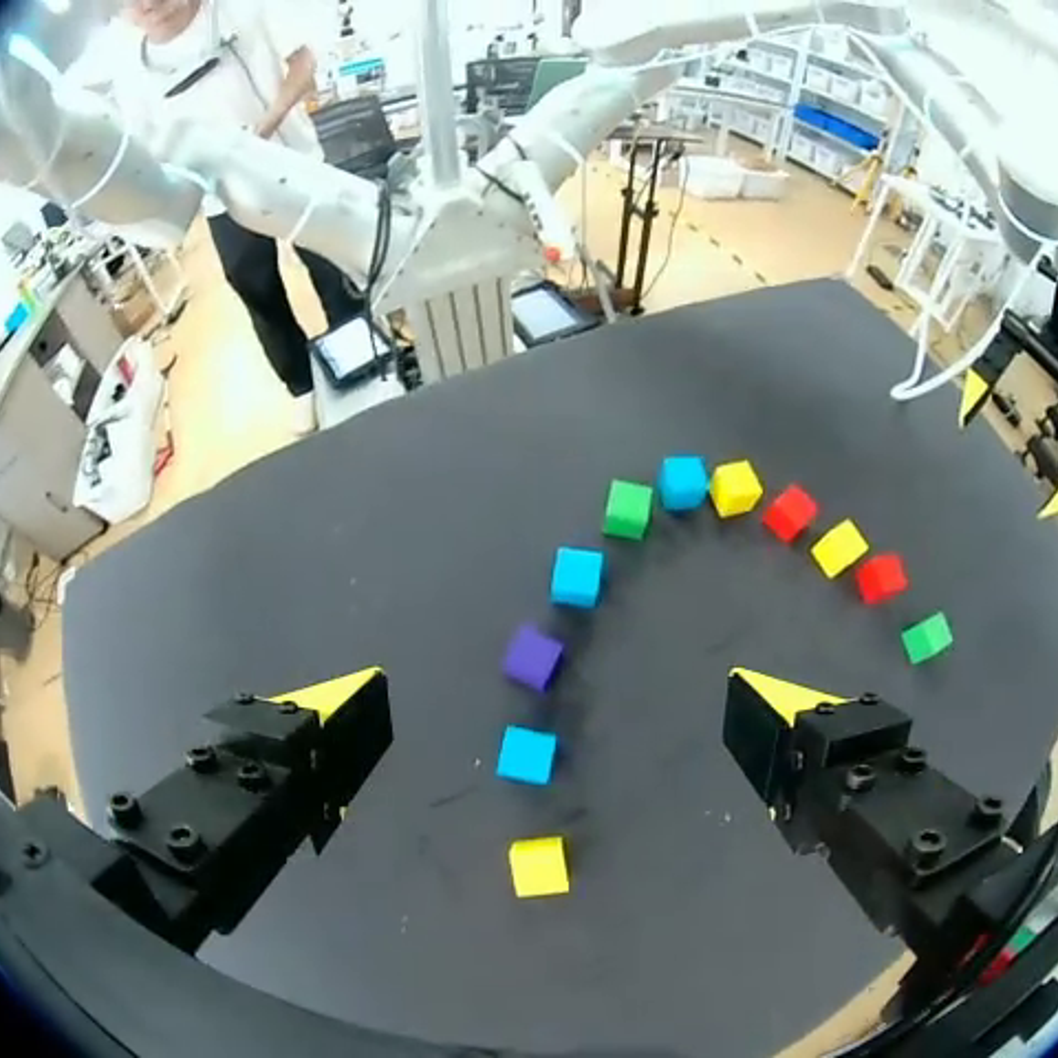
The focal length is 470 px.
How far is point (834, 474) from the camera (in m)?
0.39
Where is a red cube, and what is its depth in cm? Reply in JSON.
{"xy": [792, 512], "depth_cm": 33.7}
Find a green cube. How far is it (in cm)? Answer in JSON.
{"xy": [631, 501], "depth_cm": 33.4}
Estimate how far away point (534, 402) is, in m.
0.42
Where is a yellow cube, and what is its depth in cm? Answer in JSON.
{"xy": [538, 858], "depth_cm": 21.2}
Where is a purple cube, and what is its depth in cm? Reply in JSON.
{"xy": [532, 655], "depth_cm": 27.5}
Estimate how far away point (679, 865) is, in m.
0.23
